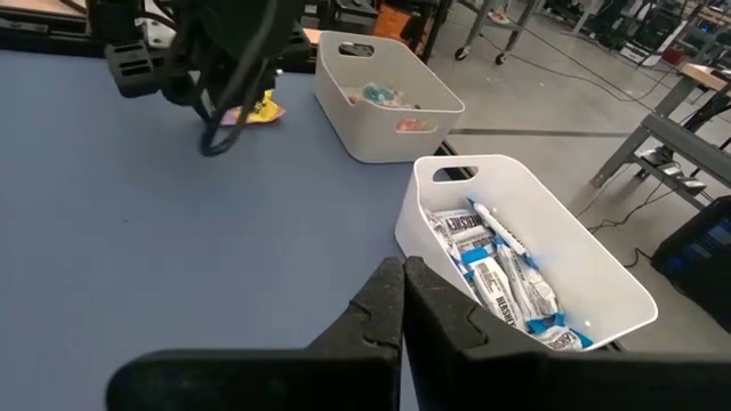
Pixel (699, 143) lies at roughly 198.0 cm from the camera.
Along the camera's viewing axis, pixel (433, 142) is 45.7 cm out.
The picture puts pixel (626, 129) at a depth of 342.2 cm.
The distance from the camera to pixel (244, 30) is 24.7 cm.
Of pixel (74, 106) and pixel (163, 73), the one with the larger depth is pixel (74, 106).
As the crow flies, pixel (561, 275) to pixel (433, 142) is 20.8 cm.
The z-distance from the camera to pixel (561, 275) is 34.6 cm.
